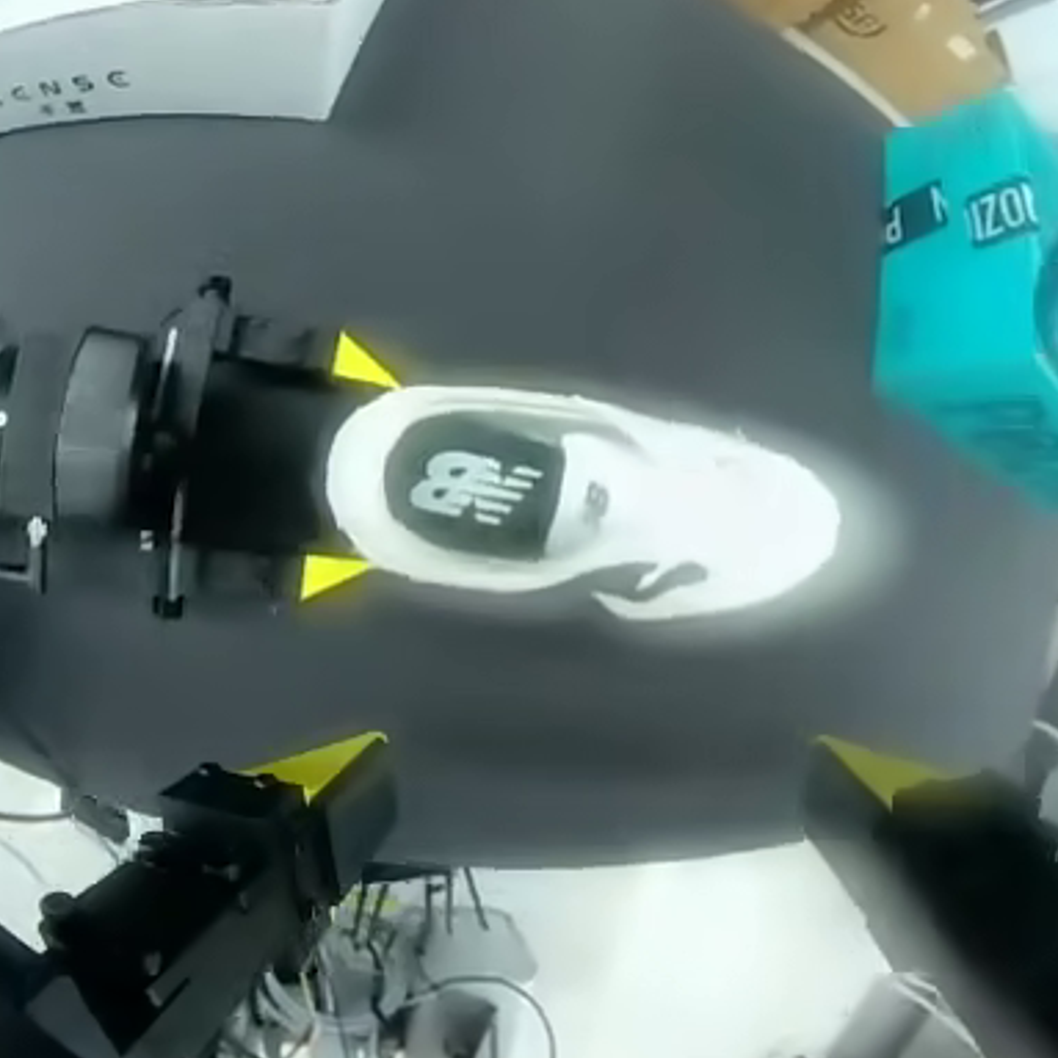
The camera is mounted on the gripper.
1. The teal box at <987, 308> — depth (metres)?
~0.322 m.
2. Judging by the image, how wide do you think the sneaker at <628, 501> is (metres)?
~0.078 m.
